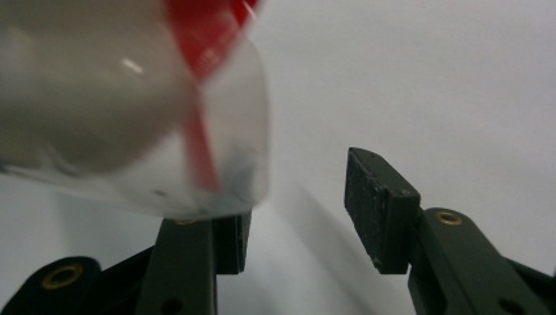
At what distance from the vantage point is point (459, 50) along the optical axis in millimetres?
183

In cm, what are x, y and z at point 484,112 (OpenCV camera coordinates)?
(11.0, -2.4, 15.1)

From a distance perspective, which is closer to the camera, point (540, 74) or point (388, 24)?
point (540, 74)

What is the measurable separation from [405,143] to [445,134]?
20 millimetres

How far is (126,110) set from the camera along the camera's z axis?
207 mm

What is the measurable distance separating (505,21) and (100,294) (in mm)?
262

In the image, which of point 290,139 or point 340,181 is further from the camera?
point 290,139

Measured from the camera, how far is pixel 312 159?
15.4 centimetres

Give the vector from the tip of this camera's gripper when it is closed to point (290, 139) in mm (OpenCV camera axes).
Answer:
(-1, -17, 54)

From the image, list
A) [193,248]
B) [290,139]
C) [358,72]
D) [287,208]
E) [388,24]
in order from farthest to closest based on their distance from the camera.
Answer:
[388,24], [358,72], [290,139], [287,208], [193,248]

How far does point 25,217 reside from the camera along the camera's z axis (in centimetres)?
17.0

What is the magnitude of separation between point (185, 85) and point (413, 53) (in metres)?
0.161

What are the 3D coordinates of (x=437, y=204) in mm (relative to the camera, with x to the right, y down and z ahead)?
(71, 21, 125)

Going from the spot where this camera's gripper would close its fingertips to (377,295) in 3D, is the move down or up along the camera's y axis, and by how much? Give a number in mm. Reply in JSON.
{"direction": "down", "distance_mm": 47}

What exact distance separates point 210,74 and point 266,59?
4.4 centimetres

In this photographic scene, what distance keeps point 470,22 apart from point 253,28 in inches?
6.60

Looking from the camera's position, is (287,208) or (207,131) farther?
(207,131)

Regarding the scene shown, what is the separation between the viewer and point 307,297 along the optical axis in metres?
0.113

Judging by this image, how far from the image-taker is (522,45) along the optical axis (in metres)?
0.175

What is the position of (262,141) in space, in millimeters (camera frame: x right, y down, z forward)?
(-9, -10, 182)

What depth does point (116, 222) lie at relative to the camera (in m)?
0.155

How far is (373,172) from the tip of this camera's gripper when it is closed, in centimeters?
4.1

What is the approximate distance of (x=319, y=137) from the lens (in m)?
0.163

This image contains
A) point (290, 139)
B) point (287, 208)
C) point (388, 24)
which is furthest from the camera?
point (388, 24)

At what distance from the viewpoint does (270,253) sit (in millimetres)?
127

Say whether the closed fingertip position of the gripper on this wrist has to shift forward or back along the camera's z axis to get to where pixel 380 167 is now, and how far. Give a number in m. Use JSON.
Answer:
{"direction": "back", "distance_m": 0.036}

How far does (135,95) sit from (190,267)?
0.188m
